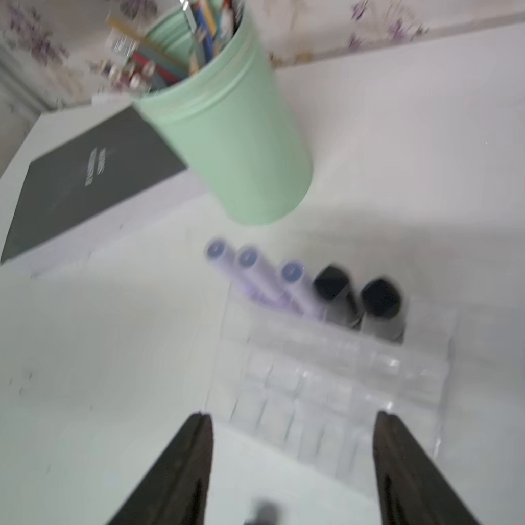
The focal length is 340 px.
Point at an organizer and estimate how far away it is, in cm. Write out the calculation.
Pixel: (305, 380)
Edges: (214, 372), (441, 406)
Size in the image = √((441 - 214)² + (406 - 372)²) = 230 px
Actual size ≈ 17.4 cm
Depth = focal length × actual size / size in the image = 340 × 17.4 / 230 = 25.7 cm
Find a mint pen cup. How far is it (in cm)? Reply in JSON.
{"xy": [220, 116], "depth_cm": 24.1}
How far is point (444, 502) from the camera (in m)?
0.07
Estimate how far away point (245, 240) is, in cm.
34.5
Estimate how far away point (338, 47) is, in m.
0.47
